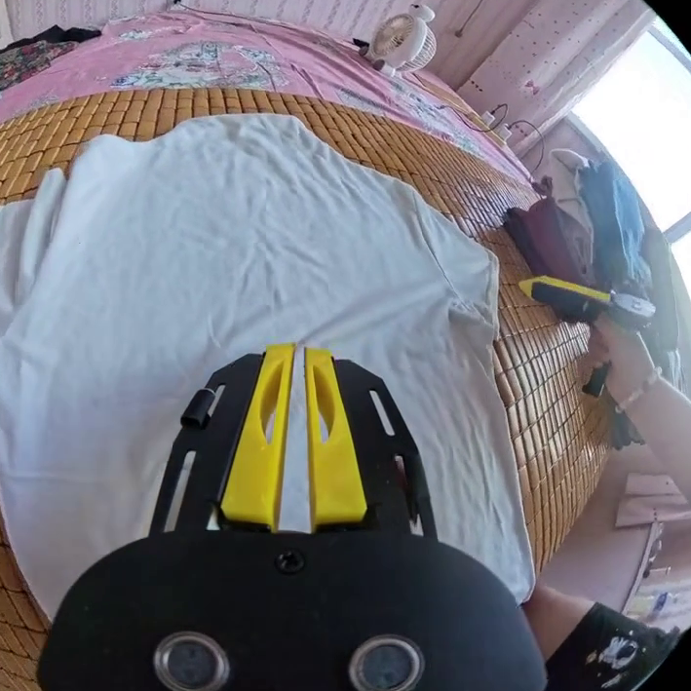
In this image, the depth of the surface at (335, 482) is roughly 7 centimeters.
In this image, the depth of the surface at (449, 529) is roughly 25 centimeters.
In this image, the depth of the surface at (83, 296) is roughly 16 centimeters.
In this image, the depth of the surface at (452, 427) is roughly 29 centimeters.
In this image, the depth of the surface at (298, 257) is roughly 27 centimeters.
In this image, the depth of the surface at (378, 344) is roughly 28 centimeters.
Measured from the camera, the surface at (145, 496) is 15 centimeters away.
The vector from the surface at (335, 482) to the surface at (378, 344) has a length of 22 centimeters.
